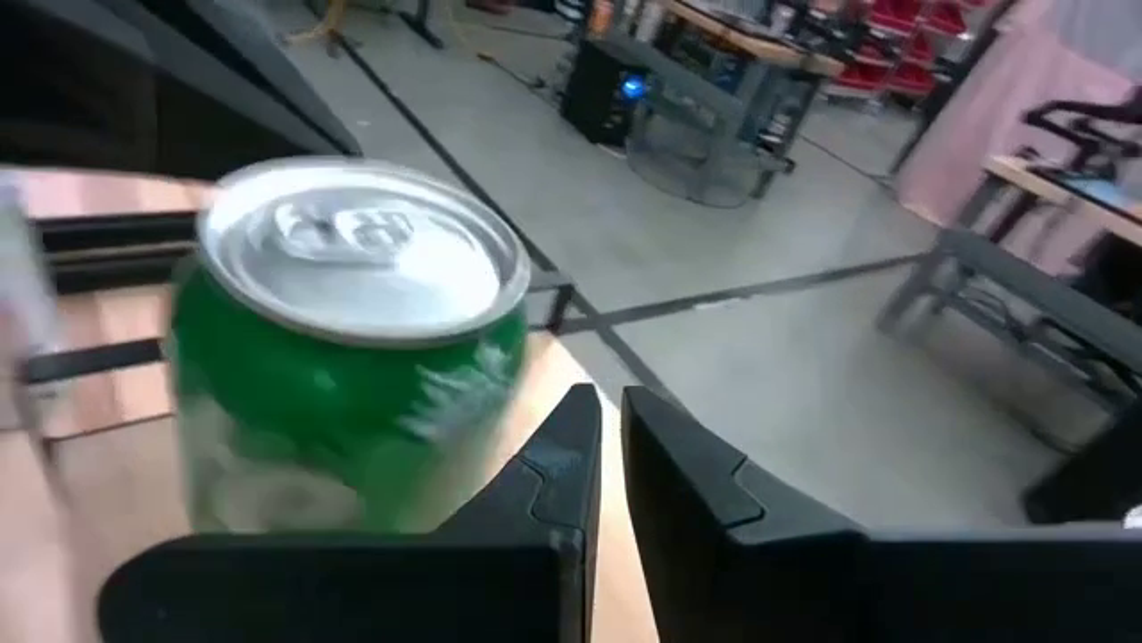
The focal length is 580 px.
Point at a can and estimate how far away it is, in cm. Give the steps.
Pixel: (357, 349)
Opposite edges: (166, 344), (525, 344)
Apparent size = 525 - 166 = 359 px
True size ≈ 6.7 cm
Depth = focal length × true size / apparent size = 580 × 6.7 / 359 = 10.8 cm
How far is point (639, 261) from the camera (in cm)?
246.4
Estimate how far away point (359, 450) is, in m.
0.11
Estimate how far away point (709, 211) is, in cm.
311.7
